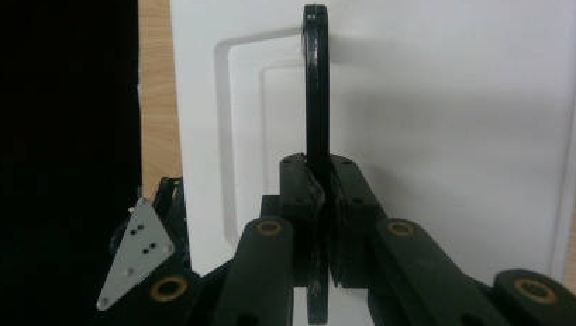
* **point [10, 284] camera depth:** 32 inches.
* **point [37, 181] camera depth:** 33 inches.
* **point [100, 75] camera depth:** 35 inches.
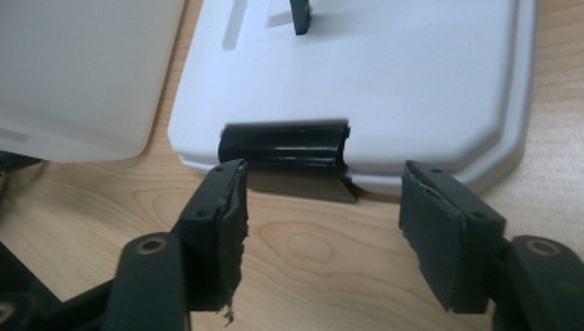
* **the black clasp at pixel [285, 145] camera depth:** 6 inches.
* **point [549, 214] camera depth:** 4 inches.
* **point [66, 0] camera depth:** 8 inches.
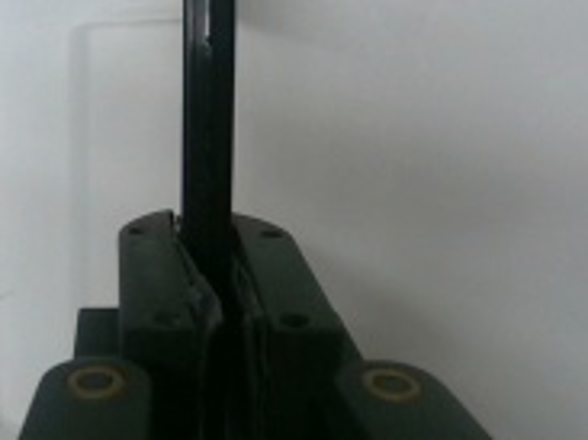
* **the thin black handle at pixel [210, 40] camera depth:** 3 inches.
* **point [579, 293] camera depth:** 4 inches.
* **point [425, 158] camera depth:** 4 inches.
